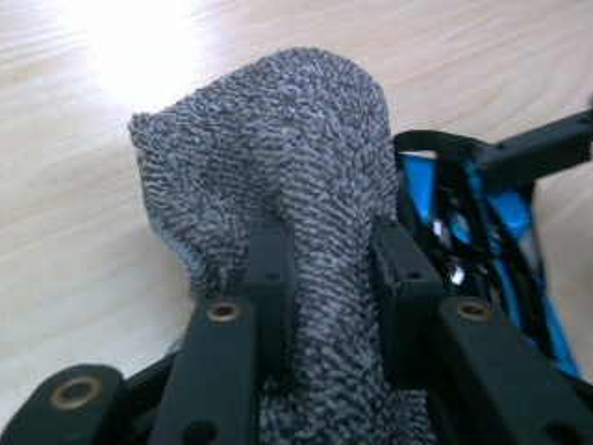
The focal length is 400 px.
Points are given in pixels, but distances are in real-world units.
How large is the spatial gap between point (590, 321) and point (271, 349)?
0.566ft

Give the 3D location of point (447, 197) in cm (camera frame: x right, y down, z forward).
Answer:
(5.9, -1.0, 15.7)

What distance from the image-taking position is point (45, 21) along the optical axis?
0.207 meters

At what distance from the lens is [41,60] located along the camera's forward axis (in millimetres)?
192

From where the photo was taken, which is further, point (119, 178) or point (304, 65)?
point (119, 178)

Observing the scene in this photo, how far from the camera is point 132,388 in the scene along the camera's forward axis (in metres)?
0.060

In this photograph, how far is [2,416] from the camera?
0.115m

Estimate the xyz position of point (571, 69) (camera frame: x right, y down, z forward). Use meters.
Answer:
(0.200, -0.111, 0.295)

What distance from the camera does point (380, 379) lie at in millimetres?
74

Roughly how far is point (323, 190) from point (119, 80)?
0.524 ft

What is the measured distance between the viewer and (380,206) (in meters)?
0.095

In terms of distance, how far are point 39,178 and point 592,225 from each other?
0.861 feet

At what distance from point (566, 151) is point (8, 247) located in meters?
0.206

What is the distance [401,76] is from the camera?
0.246m

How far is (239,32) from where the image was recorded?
0.236 meters

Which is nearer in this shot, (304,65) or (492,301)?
(304,65)

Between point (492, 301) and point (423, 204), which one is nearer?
point (492, 301)
